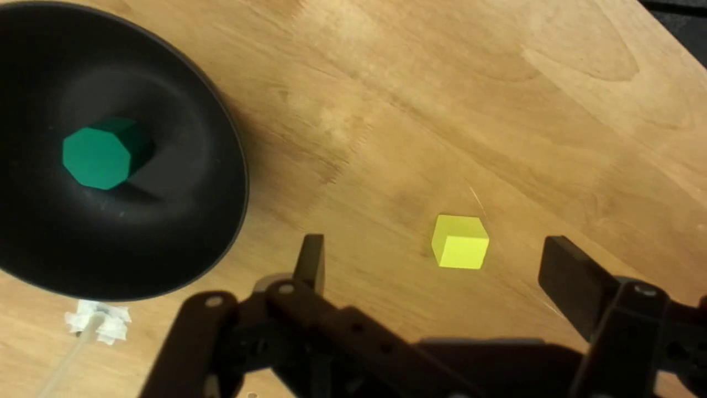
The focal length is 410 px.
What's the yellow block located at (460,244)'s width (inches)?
approximately 1.7 inches
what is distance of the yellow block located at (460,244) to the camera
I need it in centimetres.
approximately 30.8 centimetres
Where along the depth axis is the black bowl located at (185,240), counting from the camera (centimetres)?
approximately 28.4 centimetres
